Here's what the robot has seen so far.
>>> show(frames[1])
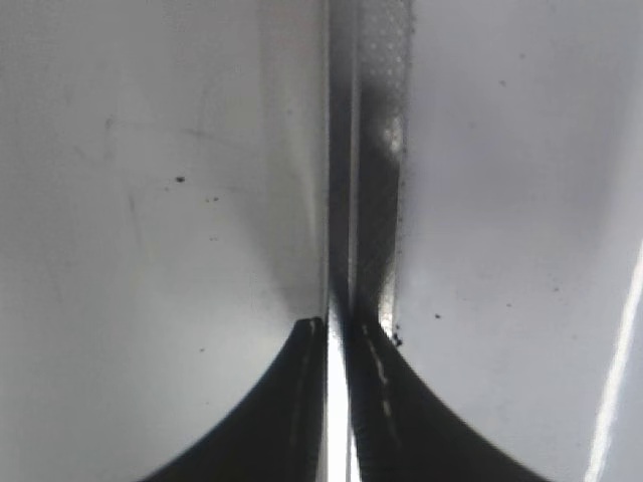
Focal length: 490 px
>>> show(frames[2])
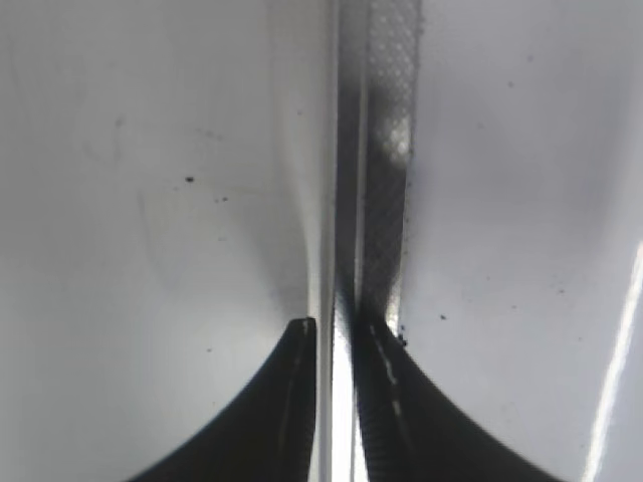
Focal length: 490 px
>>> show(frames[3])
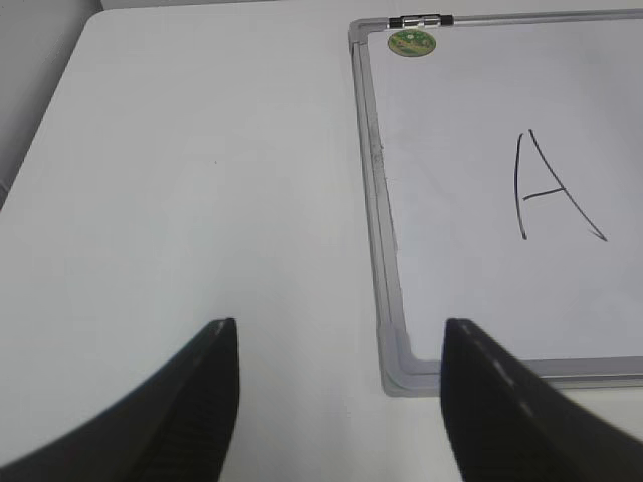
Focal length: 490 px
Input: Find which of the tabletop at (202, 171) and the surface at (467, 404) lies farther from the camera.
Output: Probably the tabletop at (202, 171).
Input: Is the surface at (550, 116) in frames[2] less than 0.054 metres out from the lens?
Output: No.
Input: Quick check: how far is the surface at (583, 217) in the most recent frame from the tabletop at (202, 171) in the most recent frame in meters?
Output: 0.331 metres or so.
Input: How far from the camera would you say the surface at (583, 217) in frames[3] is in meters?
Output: The depth is 0.404 metres.
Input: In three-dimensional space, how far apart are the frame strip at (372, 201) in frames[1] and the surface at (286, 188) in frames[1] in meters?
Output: Just about 0.019 metres.
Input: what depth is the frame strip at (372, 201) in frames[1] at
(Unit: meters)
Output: I'd estimate 0.107 metres.
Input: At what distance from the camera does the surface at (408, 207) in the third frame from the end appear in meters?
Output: Close to 0.108 metres.
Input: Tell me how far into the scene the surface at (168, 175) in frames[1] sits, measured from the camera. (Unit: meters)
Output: I'd estimate 0.105 metres.
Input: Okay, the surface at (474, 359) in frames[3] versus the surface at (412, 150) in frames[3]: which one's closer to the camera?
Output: The nearer one is the surface at (474, 359) in frames[3].
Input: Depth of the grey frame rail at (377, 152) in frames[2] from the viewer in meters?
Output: It's 0.098 metres away.
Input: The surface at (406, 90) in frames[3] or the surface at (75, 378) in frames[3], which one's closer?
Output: The surface at (75, 378) in frames[3] sits closer.
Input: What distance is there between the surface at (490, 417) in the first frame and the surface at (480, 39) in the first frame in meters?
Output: 0.092 metres or so.
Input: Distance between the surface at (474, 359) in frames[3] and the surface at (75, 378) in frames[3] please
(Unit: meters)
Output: About 0.326 metres, straight-line.
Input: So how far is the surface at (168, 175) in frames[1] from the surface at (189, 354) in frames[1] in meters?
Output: Looks like 0.045 metres.
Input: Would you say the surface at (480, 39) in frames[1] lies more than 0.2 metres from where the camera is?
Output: No.
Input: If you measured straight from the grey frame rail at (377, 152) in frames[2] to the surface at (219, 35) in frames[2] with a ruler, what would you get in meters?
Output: It's about 0.036 metres.
